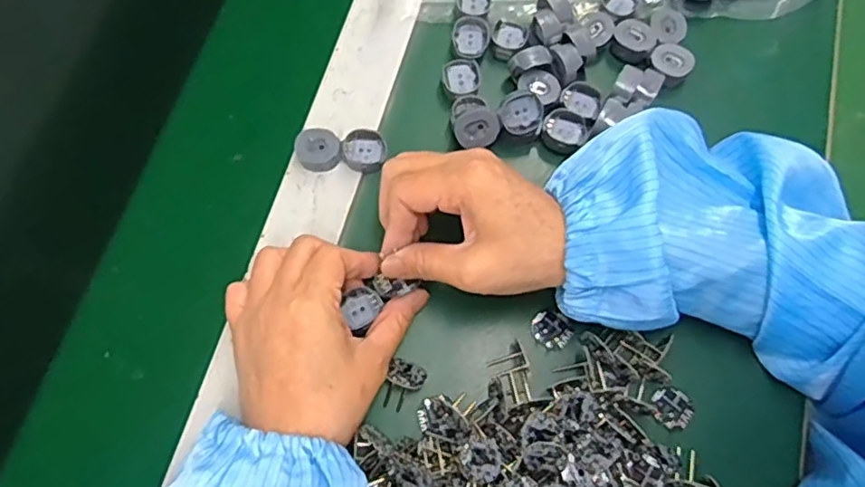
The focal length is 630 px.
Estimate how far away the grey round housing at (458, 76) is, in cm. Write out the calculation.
Edge pixels: (441, 78), (480, 78)
Real span: about 2.7 cm
Span in pixels = 480 - 441 = 39 px
Depth = focal length * real span / span in pixels = 630 * 2.7 / 39 = 43.6 cm
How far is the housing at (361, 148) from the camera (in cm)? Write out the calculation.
Edge pixels: (341, 151), (387, 151)
Real span: about 3.0 cm
Span in pixels = 387 - 341 = 46 px
Depth = focal length * real span / span in pixels = 630 * 3.0 / 46 = 41.1 cm
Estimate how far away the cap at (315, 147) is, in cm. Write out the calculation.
Edge pixels: (293, 150), (341, 150)
Real span: about 3.1 cm
Span in pixels = 341 - 293 = 48 px
Depth = focal length * real span / span in pixels = 630 * 3.1 / 48 = 40.7 cm
